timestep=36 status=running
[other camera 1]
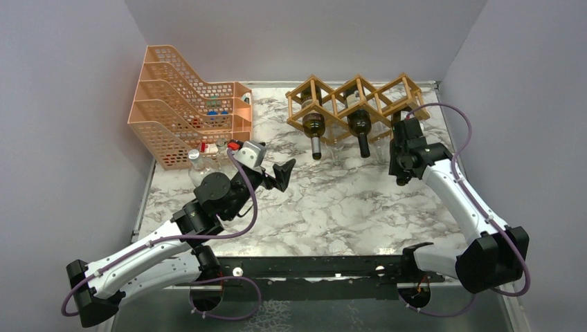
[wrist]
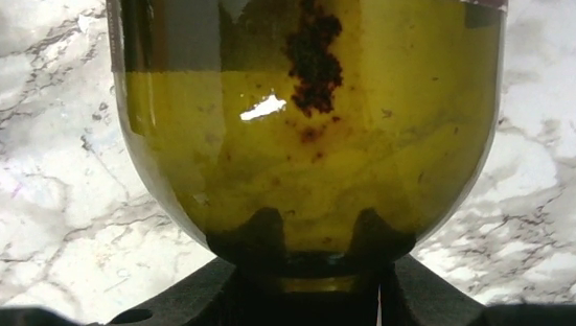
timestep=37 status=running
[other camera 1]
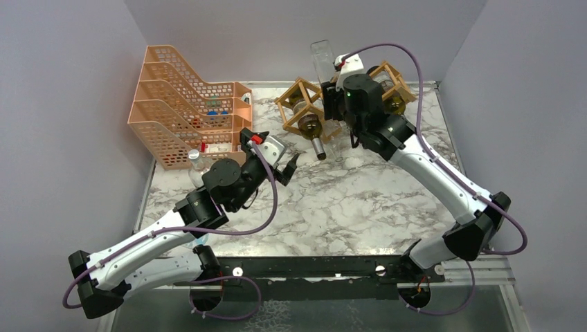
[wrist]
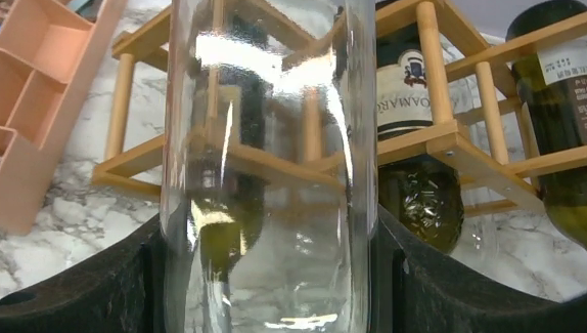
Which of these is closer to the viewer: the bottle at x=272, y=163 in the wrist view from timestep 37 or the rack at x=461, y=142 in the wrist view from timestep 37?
the bottle

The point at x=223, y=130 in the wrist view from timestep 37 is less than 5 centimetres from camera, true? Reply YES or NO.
NO

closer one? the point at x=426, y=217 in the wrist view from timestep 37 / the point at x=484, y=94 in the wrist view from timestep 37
the point at x=426, y=217 in the wrist view from timestep 37

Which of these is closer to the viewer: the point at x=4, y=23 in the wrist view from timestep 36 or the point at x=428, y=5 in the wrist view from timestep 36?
the point at x=428, y=5 in the wrist view from timestep 36

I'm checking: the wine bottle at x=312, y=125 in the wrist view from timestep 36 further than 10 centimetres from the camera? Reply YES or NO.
NO

